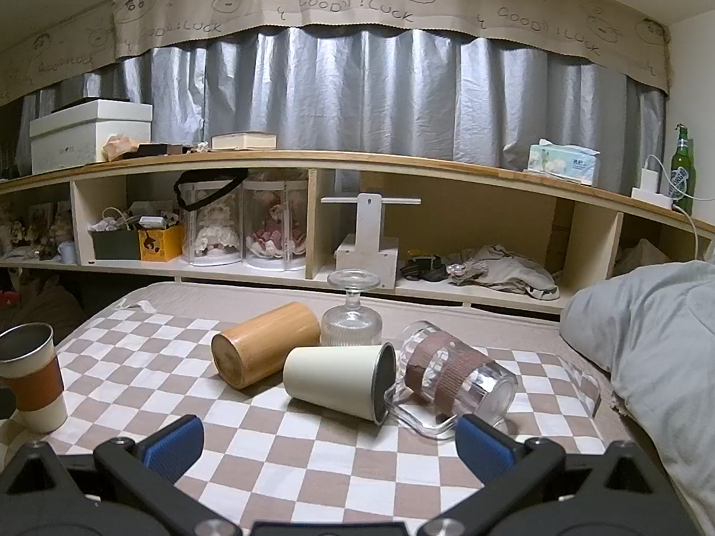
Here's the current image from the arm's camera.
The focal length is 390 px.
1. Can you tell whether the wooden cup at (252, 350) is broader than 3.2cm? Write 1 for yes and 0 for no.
1
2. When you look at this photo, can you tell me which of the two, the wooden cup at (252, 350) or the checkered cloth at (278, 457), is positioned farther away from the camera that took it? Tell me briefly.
I think the wooden cup.
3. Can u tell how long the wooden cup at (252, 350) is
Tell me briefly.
It's about 14cm long.
